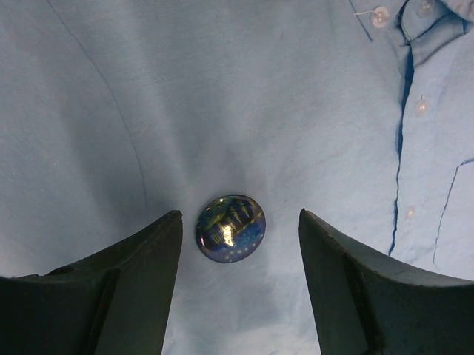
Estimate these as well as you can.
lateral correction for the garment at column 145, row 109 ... left
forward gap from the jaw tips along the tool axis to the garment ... 2.8 cm
